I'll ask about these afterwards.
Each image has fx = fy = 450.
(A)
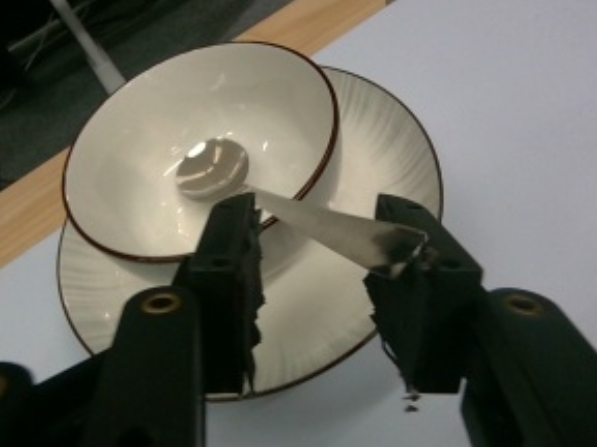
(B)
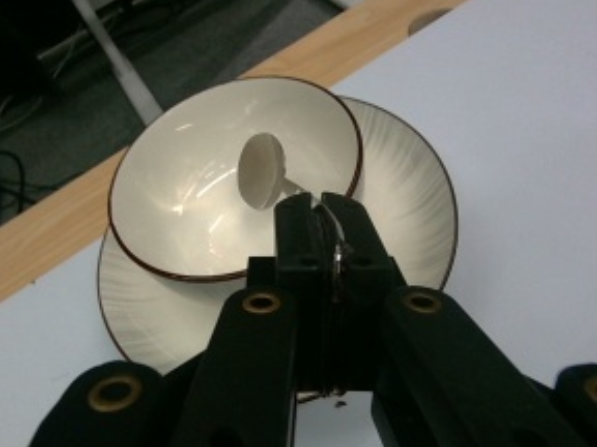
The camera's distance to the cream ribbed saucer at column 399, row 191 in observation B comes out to 23.5 centimetres.
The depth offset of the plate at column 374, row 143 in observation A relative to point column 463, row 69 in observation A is -3.6 centimetres.
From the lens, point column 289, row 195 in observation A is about 20.3 centimetres away.
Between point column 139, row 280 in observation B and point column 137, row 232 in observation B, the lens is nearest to point column 137, row 232 in observation B.
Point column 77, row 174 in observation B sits 131.3 centimetres from the camera.
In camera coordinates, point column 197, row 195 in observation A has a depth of 20.9 centimetres.
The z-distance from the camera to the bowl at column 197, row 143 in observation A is 21.7 centimetres.
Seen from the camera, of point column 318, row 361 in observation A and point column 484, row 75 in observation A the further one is point column 484, row 75 in observation A.
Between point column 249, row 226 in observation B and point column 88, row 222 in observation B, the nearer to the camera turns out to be point column 249, row 226 in observation B.
